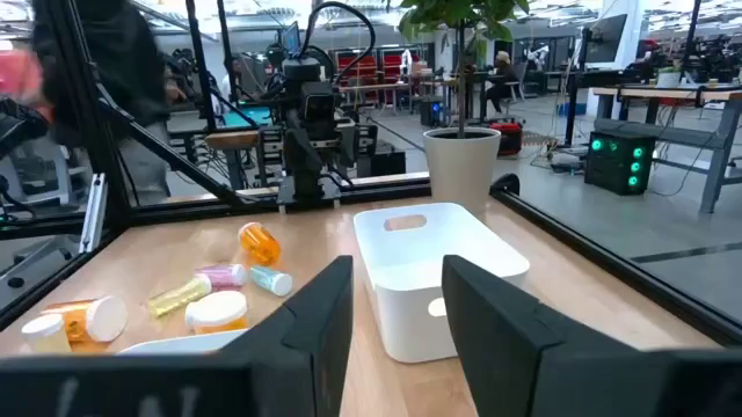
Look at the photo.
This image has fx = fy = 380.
**Question:** Looking at this image, is the bottle @ x=261, y=247 placed to the right or the left of the white cap @ x=107, y=314?
**Answer:** right

**Question:** With the bottle @ x=261, y=247 as the goal, is the required motion of the white bin @ x=402, y=254 to the left or to the right in the image?
**Answer:** left

**Question:** Does the bottle @ x=261, y=247 measure over 19mm across? Write 1 for yes and 0 for no.
**Answer:** 1

**Question:** On screen, must the bottle @ x=261, y=247 move down or up to reach the white cap @ x=107, y=314?
**Answer:** down

**Question:** Quick one: the white cap @ x=107, y=314 wider than 20mm? Write 1 for yes and 0 for no.
**Answer:** 1

